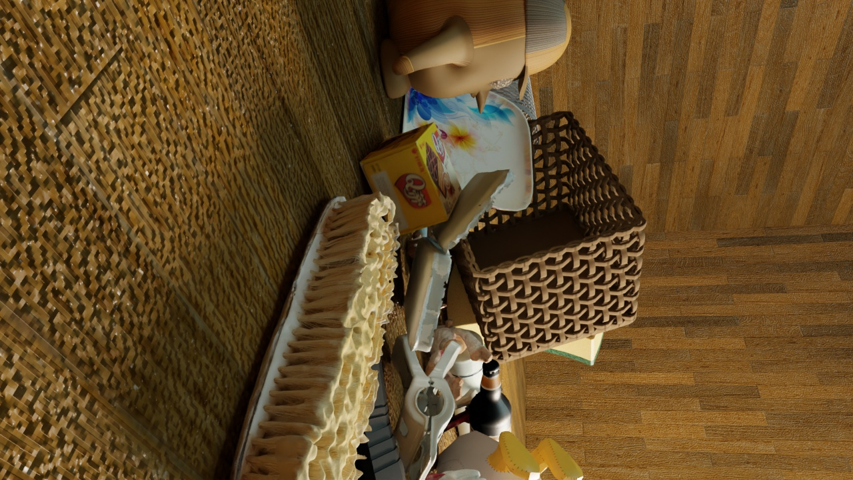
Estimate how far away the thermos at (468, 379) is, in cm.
97.1
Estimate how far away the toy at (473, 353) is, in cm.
83.5
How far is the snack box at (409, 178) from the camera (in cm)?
62.2
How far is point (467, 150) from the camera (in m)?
0.775
